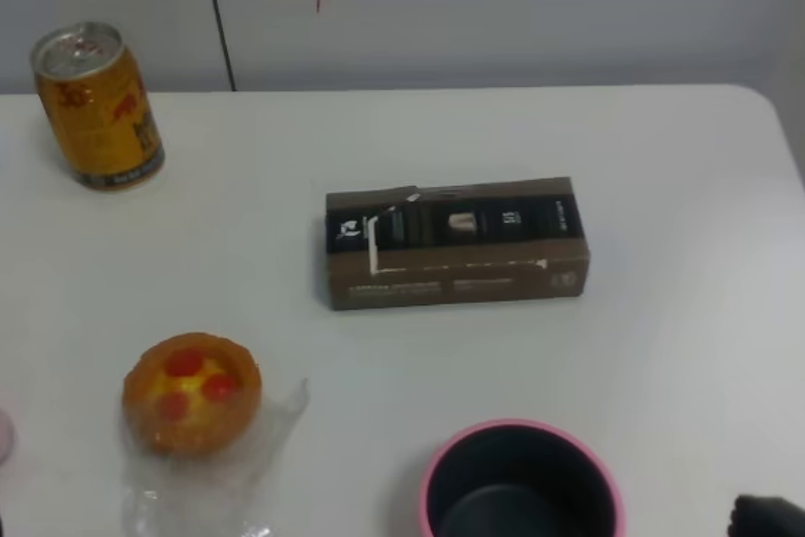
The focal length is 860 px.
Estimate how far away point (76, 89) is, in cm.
50.1
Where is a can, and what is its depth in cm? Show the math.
Pixel: (97, 104)
Endpoints: (49, 122), (146, 90)
Size in pixels = √((146 - 49)² + (122 - 90)²) = 102 px
Actual size ≈ 6.2 cm
Depth = focal length × actual size / size in pixels = 860 × 6.2 / 102 = 52.3 cm
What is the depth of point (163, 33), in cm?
62.0
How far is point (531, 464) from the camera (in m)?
0.386
